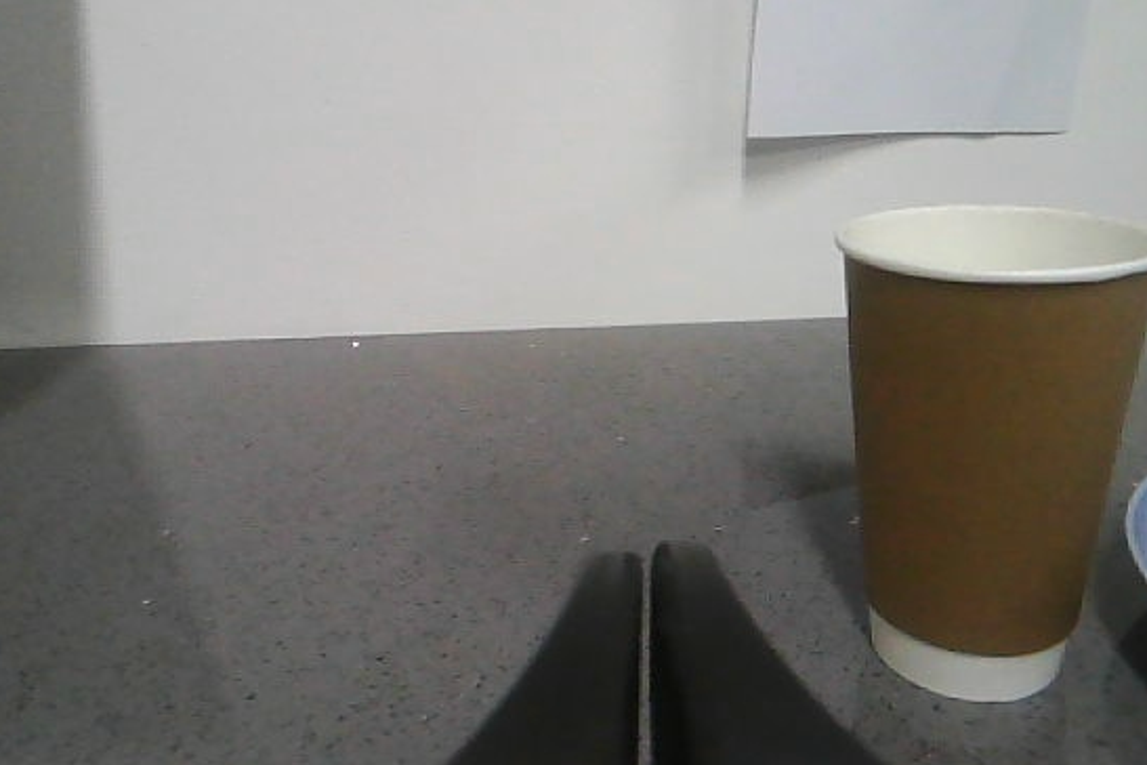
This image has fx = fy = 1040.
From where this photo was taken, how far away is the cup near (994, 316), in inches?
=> 10.1 inches
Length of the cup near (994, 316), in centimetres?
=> 14.3 centimetres
